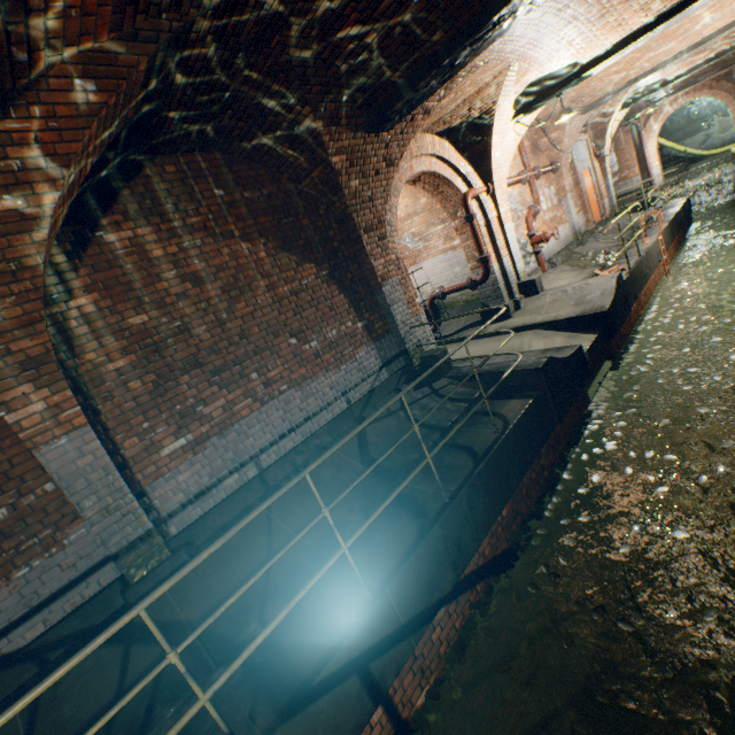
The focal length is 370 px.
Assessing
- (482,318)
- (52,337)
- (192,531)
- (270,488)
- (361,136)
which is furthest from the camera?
(482,318)

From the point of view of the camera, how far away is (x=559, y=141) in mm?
11641

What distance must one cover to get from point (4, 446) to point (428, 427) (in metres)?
4.71

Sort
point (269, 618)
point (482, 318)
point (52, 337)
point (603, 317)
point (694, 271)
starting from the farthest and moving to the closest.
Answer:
point (694, 271), point (482, 318), point (603, 317), point (52, 337), point (269, 618)

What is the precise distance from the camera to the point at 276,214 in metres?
5.45

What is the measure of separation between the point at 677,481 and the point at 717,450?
1715 millimetres

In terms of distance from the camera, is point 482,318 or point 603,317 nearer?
point 603,317

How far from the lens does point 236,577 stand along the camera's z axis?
3875 mm

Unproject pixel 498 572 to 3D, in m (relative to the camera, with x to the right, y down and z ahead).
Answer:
(1.53, 2.38, 4.27)

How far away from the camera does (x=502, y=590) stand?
13.3 ft

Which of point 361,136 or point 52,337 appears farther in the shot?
point 361,136

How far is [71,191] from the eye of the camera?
3486 millimetres

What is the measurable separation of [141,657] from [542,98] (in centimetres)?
1101

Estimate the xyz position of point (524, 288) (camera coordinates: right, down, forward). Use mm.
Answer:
(4152, -2084, 9734)

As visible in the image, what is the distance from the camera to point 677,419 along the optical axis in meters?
10.2

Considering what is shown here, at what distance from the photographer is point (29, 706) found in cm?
308

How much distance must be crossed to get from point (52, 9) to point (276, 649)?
4.69 metres

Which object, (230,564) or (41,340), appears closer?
(41,340)

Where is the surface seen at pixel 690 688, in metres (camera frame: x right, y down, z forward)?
(4.74, 4.71, 5.39)

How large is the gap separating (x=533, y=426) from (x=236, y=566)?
13.6 ft

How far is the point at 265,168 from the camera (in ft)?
17.7

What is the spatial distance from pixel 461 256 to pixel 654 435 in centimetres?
683

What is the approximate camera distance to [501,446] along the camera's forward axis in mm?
4555
